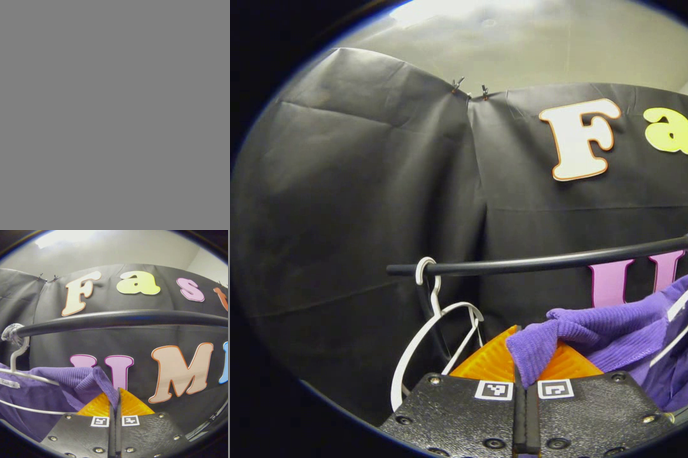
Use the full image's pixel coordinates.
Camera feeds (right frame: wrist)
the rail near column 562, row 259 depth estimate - 178 millimetres
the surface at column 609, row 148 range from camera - 422 millimetres
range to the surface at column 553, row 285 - 496 millimetres
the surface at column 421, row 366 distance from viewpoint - 350 millimetres
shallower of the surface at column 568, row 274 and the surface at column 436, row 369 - the surface at column 436, row 369
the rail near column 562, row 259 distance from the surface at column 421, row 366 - 403 millimetres
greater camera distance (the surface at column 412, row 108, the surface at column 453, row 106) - the surface at column 453, row 106
